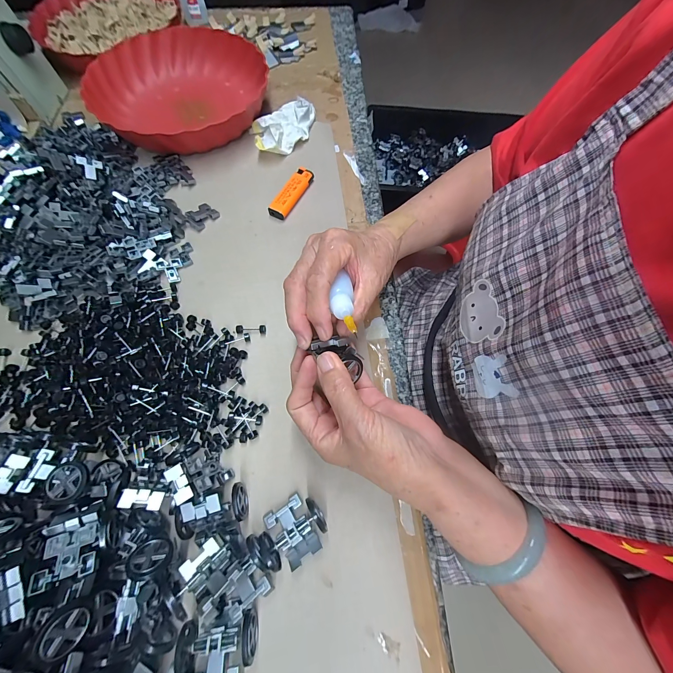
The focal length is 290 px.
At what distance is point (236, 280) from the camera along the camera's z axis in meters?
0.337

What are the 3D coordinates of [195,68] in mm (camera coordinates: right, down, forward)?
(-223, -423, 457)

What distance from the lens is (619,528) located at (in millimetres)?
147

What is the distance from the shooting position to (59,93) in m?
0.458

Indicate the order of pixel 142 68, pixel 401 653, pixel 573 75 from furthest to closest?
pixel 142 68
pixel 573 75
pixel 401 653

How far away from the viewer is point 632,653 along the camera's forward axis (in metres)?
0.175

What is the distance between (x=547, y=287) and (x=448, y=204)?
0.176 metres

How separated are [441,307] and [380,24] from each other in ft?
8.154

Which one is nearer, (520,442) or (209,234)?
(520,442)

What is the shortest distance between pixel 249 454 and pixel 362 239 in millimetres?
214

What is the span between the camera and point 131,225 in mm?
357

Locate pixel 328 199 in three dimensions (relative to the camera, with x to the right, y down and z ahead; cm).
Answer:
(-1.0, -18.4, 39.0)

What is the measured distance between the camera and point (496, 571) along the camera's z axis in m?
0.186

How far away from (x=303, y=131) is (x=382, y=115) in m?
0.449

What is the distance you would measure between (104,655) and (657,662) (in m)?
0.334

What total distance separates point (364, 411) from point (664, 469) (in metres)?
0.146

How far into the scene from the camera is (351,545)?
0.764ft

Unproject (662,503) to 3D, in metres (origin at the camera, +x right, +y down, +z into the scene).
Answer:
(0.152, 0.078, 0.136)

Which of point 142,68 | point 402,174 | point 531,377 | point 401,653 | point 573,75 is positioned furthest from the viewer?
point 402,174

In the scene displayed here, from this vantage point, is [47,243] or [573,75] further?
[47,243]

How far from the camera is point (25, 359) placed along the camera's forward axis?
0.289 meters

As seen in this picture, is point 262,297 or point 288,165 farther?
point 288,165

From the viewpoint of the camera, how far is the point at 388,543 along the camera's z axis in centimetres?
23.6
